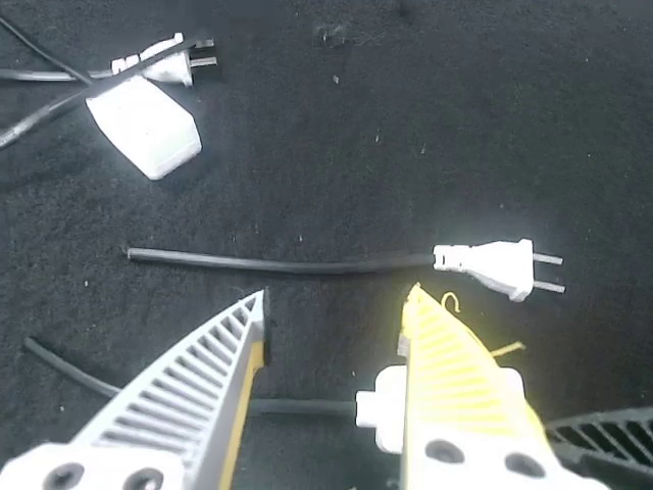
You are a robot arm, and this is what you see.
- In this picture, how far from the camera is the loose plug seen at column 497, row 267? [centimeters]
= 19
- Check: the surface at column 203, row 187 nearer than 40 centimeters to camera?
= yes
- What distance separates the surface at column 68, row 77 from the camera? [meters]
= 0.25
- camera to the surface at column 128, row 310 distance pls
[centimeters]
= 19
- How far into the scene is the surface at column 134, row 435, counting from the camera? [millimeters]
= 80
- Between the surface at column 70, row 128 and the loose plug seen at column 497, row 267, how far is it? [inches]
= 8
